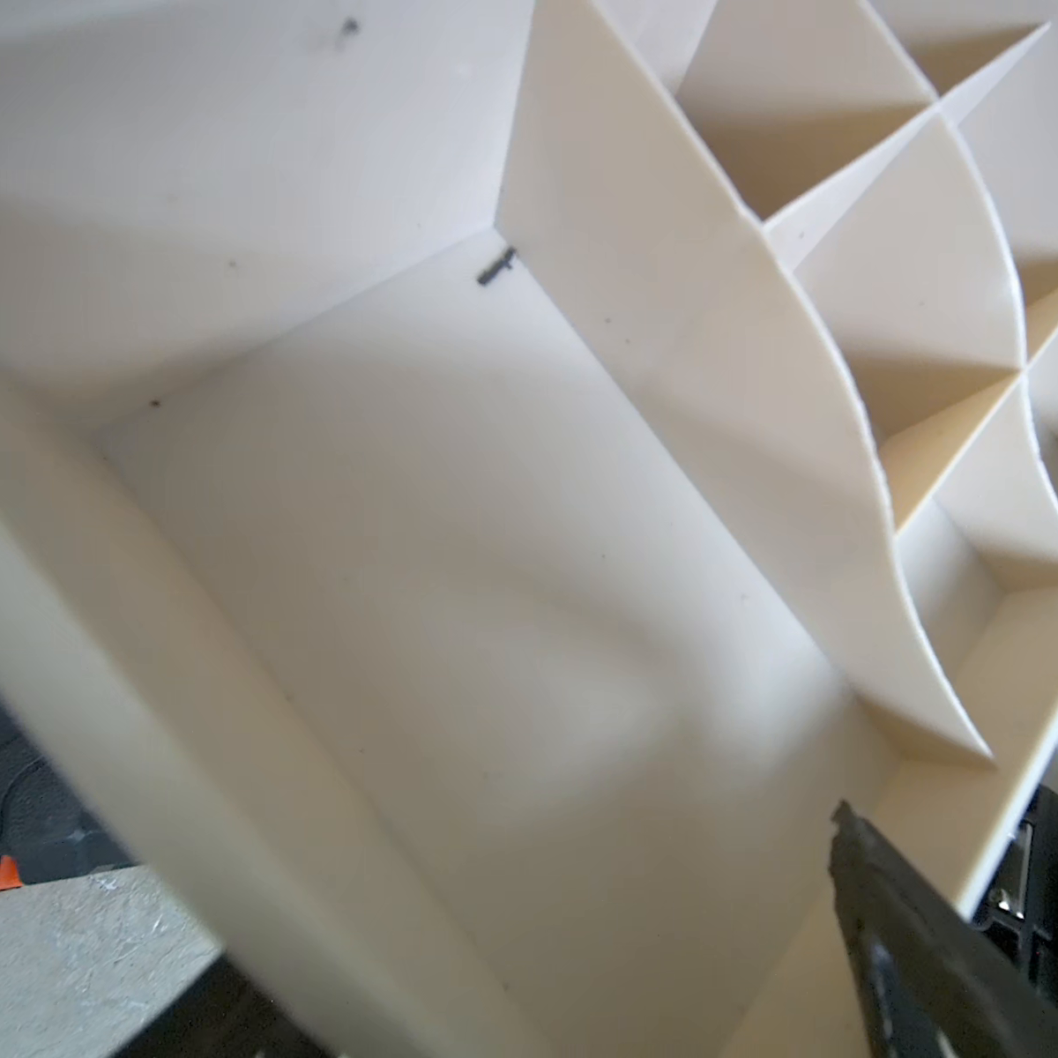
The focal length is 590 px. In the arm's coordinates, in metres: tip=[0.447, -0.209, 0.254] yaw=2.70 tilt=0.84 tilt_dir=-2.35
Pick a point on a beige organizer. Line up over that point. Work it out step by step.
Beige organizer: pixel (186, 383)
Going straight down, the gripper lands at: (598, 846)
Error right in the image ≈ -0.070 m
Error up in the image ≈ 0.066 m
Image right, in the arm's axes = (cos(yaw), sin(yaw)) = (cos(2.70), sin(2.70)) = (-0.904, 0.427)
Image up, in the arm's axes = (-sin(yaw), cos(yaw)) = (-0.427, -0.904)
Move = error right × image right + error up × image up = -0.070 × (-0.904, 0.427) + 0.066 × (-0.427, -0.904) = (0.035, -0.090) m
New position = tip + move = (0.447, -0.209) + (0.035, -0.090) = (0.482, -0.299) m
Distance to move = √(0.035² + (-0.090)²) = 0.097 m
Lined up to begin with (within 0.02 m)? 0.097 ≥ 0.02, so no
